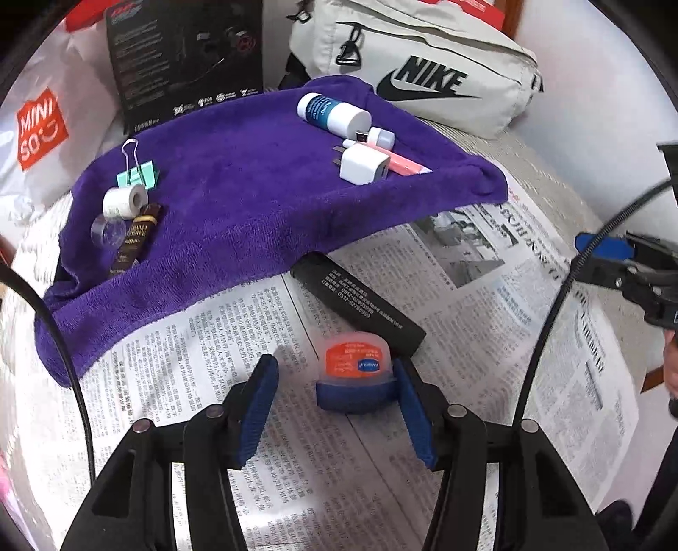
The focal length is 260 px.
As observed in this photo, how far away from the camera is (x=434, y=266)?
16.3 centimetres

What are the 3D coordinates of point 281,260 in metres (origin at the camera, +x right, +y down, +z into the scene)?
(-0.030, -0.019, 0.142)

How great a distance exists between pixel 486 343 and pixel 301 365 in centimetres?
10.9

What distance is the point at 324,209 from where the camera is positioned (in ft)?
0.434

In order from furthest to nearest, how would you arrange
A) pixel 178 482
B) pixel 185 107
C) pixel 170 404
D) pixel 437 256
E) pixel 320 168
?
pixel 185 107
pixel 320 168
pixel 437 256
pixel 170 404
pixel 178 482

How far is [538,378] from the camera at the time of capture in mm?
121

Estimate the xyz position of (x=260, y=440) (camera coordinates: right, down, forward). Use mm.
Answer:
(-35, 68, 105)

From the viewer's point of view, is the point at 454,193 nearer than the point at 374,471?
No

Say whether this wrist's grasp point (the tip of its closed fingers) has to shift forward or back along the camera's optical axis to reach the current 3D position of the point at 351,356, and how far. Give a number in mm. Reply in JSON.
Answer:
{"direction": "back", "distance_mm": 21}

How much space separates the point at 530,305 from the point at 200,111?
0.353 meters

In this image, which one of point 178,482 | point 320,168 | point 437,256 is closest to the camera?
point 178,482

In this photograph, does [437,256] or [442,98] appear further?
[442,98]

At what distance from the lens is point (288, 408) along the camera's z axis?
11.4cm

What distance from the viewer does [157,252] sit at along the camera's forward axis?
0.481 ft

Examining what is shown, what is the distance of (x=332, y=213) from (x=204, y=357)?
0.103m

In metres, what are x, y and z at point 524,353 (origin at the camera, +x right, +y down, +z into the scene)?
(0.121, 0.037, 0.130)

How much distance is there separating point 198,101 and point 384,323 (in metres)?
0.380

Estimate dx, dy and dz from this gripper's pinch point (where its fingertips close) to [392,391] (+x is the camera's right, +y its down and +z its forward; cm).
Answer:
(2.5, 0.7, -2.6)

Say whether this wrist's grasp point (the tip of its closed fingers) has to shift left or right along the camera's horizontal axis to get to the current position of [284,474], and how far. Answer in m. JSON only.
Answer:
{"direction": "left", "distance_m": 0.022}

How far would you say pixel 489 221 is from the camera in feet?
0.632

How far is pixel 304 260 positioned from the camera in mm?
144

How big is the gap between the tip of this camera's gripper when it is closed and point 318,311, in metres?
0.029

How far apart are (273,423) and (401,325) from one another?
80 mm

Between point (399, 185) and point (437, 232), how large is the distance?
55 mm

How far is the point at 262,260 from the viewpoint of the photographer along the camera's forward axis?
0.135 meters

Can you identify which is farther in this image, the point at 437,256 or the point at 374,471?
the point at 437,256

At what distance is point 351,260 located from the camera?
0.522ft
